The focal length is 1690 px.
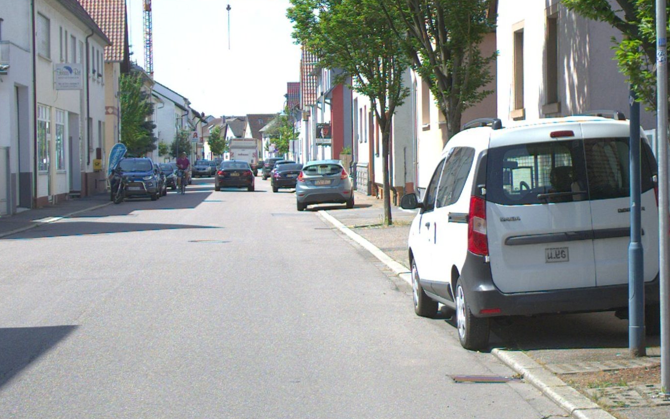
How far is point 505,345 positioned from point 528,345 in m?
0.19

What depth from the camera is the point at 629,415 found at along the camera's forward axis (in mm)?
9747

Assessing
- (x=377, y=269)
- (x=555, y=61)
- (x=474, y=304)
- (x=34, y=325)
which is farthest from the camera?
(x=555, y=61)

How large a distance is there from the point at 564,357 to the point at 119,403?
3.50m

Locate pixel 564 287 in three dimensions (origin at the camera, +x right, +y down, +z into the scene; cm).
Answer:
(176, 59, 1297)

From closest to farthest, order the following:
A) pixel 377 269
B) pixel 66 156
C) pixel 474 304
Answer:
pixel 474 304, pixel 377 269, pixel 66 156

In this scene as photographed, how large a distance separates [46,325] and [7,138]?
32630 millimetres

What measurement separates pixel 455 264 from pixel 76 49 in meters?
48.2

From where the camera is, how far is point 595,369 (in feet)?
38.5

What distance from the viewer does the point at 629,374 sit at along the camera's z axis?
1143cm

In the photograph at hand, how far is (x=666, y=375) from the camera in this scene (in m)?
11.1

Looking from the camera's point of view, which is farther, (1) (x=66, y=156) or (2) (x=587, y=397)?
(1) (x=66, y=156)

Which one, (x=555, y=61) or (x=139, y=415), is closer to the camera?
(x=139, y=415)

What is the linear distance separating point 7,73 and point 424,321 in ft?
108

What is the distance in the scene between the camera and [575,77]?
2473 centimetres

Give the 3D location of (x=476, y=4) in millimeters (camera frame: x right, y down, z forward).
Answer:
(1876, -2707, 22399)

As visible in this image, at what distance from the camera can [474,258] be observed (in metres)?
13.3

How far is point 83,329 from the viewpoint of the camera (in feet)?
49.0

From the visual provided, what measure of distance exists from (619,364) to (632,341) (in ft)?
4.62

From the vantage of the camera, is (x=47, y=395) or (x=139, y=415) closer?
(x=139, y=415)

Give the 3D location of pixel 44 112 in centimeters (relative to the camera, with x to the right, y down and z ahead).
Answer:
(-886, -294, 5152)

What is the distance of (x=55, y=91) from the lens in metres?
54.0

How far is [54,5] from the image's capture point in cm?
5419
